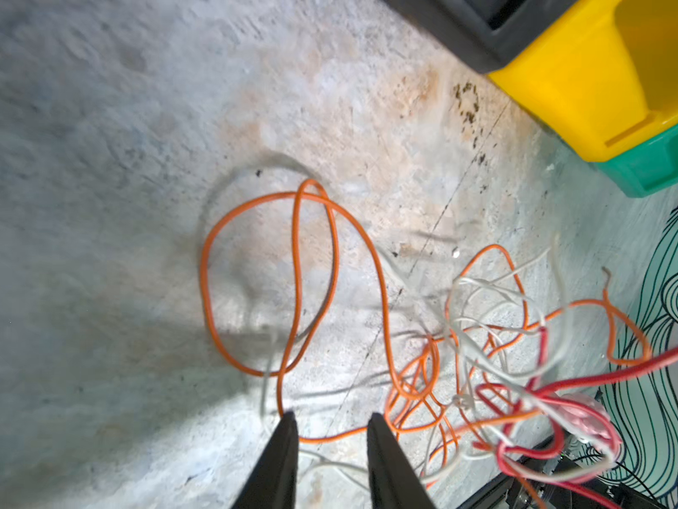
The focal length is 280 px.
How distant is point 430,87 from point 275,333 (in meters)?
0.11

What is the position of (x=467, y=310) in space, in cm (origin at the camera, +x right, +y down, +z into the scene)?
(8.0, 3.3, 18.1)

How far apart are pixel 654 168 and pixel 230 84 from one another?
263mm

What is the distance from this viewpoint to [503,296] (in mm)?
203

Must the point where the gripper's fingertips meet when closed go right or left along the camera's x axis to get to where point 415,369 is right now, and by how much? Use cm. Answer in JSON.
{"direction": "right", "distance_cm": 4.7}

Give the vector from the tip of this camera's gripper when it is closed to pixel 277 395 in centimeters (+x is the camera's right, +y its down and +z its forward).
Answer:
(-2.1, -0.1, 1.7)

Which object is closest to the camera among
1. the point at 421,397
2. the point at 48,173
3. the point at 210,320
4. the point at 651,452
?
the point at 48,173

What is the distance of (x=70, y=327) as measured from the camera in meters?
0.07

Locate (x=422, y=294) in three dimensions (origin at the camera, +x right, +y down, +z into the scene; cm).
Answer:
(4.3, 2.0, 14.9)

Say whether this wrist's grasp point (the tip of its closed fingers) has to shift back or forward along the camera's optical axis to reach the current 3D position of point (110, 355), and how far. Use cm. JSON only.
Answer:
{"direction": "back", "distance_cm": 1.9}

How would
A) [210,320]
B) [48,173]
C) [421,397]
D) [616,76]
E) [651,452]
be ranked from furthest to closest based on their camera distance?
[651,452], [421,397], [616,76], [210,320], [48,173]

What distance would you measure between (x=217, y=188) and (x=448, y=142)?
0.10 m

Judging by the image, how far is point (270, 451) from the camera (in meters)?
0.07

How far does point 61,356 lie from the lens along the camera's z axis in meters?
0.07

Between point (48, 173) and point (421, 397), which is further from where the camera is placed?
point (421, 397)

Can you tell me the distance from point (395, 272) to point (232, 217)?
7.8 cm

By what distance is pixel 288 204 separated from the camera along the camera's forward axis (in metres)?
0.09

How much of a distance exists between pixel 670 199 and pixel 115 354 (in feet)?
2.37

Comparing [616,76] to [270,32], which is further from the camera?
[616,76]

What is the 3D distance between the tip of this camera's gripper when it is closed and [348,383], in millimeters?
41

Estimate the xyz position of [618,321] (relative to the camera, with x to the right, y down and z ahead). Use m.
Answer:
(0.481, 0.107, 0.501)

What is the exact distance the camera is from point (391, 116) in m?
0.11

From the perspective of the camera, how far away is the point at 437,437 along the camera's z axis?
0.20 m

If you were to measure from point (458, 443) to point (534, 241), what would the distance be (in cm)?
15.8

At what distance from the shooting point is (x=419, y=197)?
13.0cm

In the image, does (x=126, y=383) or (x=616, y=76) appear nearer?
(x=126, y=383)

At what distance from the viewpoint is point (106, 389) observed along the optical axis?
0.08 meters
